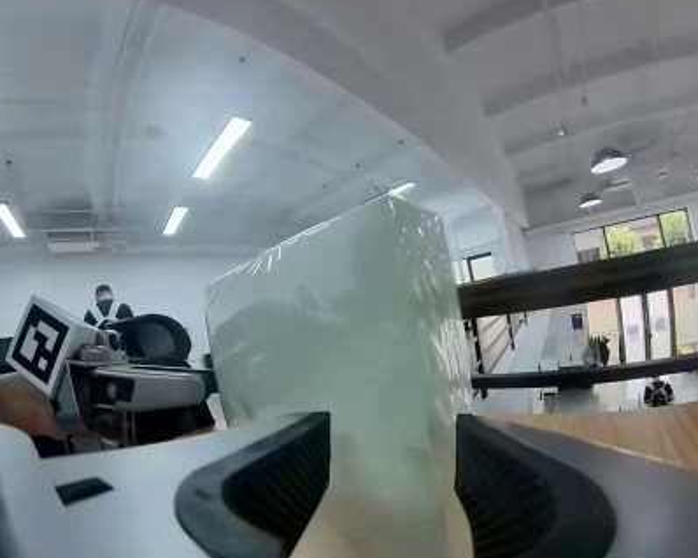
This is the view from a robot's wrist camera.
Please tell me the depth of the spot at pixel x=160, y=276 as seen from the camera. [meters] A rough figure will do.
5.13
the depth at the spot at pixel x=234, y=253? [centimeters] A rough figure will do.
636
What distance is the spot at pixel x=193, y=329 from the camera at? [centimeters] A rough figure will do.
545
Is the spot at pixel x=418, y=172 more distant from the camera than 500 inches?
no
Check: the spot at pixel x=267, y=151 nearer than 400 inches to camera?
yes
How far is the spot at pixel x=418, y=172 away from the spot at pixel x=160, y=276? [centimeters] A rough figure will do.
580
